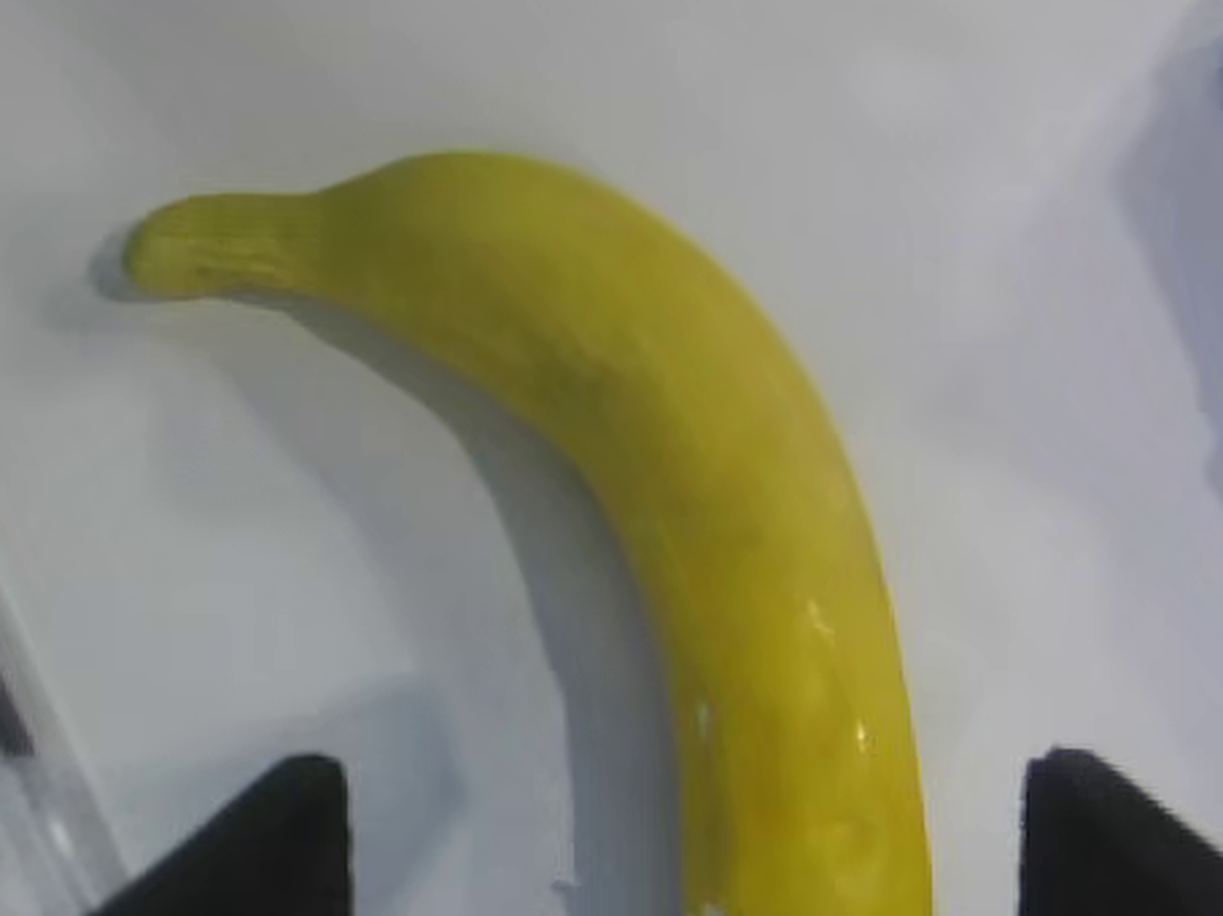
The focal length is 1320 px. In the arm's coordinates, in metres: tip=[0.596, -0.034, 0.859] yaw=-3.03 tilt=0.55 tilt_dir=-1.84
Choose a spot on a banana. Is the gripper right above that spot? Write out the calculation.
Banana: at (505, 265)
Where the gripper would land: (549, 777)
Offset right in the image ≈ -0.012 m
Offset up in the image ≈ 0.074 m
Image right, in the arm's axes = (cos(yaw), sin(yaw)) = (cos(-3.03), sin(-3.03)) = (-0.994, -0.111)
Image up, in the arm's axes = (-sin(yaw), cos(yaw)) = (0.111, -0.994)
Move = offset right * image right + offset up * image up = -0.012 * (-0.994, -0.111) + 0.074 * (0.111, -0.994) = (0.020, -0.072) m
Goal = tip + move = (0.596, -0.034) + (0.020, -0.072) = (0.616, -0.106) m
Distance to move = sqrt(0.020^2 + (-0.072)^2) = 0.075 m
Lined up (within 0.02 m)? 0.075 >= 0.02, so no
